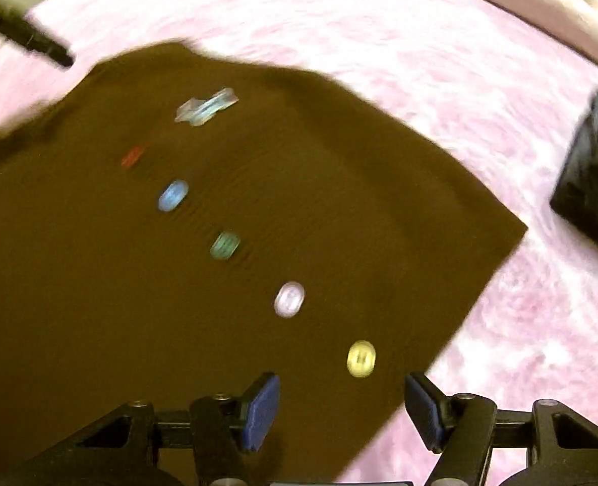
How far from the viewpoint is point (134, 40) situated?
1.533 ft

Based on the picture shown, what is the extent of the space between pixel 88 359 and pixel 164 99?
0.283 metres

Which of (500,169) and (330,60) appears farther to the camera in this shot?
(330,60)

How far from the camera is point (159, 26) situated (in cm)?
48.8

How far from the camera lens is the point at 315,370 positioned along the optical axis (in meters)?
0.228

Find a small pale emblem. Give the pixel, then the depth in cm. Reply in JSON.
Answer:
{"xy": [205, 107], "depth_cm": 36.6}

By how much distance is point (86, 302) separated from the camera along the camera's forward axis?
250 millimetres

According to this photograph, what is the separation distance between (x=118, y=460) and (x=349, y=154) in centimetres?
31.7

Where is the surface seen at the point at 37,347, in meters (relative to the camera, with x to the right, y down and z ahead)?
(-0.205, 0.071, 0.229)

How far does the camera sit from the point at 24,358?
0.735 feet

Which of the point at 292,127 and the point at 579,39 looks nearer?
the point at 292,127

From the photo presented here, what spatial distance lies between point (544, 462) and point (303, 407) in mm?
179

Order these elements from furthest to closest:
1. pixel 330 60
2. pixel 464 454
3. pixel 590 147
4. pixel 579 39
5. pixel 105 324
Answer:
pixel 579 39
pixel 330 60
pixel 590 147
pixel 105 324
pixel 464 454

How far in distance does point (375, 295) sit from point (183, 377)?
0.144m

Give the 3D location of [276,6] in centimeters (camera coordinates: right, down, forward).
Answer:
(-4.5, -38.6, 52.0)

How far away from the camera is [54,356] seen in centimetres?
22.7

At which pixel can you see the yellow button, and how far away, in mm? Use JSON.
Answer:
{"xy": [361, 358], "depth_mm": 233}

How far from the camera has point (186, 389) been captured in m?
0.219

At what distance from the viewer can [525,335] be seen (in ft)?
0.840

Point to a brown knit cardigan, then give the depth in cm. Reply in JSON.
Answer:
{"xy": [147, 293], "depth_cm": 25.4}

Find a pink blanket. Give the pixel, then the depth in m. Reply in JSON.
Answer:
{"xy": [515, 343], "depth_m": 0.252}
